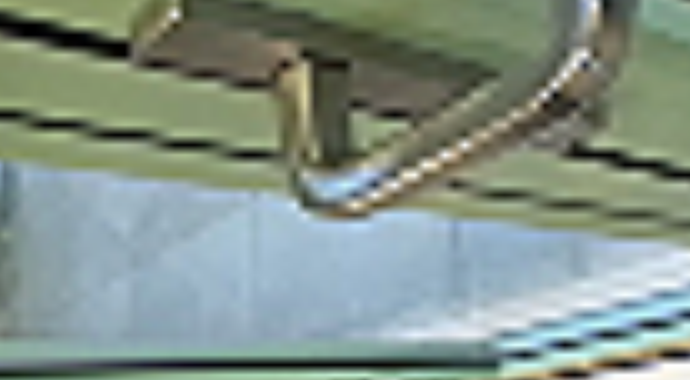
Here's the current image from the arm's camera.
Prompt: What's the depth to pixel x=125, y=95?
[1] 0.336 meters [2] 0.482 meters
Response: [1]

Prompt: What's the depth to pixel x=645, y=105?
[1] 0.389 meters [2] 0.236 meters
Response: [1]

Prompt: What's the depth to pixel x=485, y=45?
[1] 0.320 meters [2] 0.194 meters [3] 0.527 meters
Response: [1]

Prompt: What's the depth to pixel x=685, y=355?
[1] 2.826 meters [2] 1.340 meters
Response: [2]

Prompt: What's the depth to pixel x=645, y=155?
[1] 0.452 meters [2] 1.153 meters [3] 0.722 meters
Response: [1]

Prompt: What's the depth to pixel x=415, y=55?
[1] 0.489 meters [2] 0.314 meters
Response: [2]

